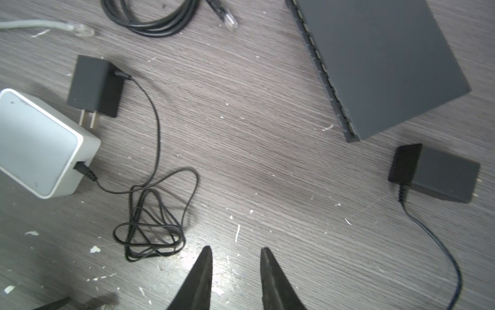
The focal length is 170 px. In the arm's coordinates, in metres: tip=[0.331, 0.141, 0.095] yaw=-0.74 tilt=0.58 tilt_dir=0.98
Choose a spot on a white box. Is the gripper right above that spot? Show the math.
White box: pixel (35, 142)
Spot straight below the gripper: (243, 218)
Error right in the picture ≈ -0.205 m
Error up in the picture ≈ 0.073 m
Picture right, in the arm's axes = (cos(yaw), sin(yaw)) = (cos(-0.74), sin(-0.74)) = (0.738, -0.674)
Picture up, in the arm's axes = (-sin(yaw), cos(yaw)) = (0.674, 0.738)
Move = error right × picture right + error up × picture up = -0.205 × (0.738, -0.674) + 0.073 × (0.674, 0.738) = (-0.102, 0.192) m
Target = tip + move = (0.331, 0.141) + (-0.102, 0.192) = (0.229, 0.333) m
Length of the move = √((-0.102)² + 0.192²) = 0.217 m
Lined up (within 0.02 m)? 0.217 ≥ 0.02, so no
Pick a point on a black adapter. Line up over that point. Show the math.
Black adapter: pixel (93, 86)
Spot straight below the gripper: (243, 218)
Error right in the picture ≈ -0.142 m
Error up in the picture ≈ 0.123 m
Picture right, in the arm's axes = (cos(yaw), sin(yaw)) = (cos(-0.74), sin(-0.74)) = (0.738, -0.674)
Picture up, in the arm's axes = (-sin(yaw), cos(yaw)) = (0.674, 0.738)
Move = error right × picture right + error up × picture up = -0.142 × (0.738, -0.674) + 0.123 × (0.674, 0.738) = (-0.022, 0.186) m
Target = tip + move = (0.331, 0.141) + (-0.022, 0.186) = (0.309, 0.327) m
Length of the move = √((-0.022)² + 0.186²) = 0.187 m
Lined up already (within 0.02 m)? 0.187 ≥ 0.02, so no
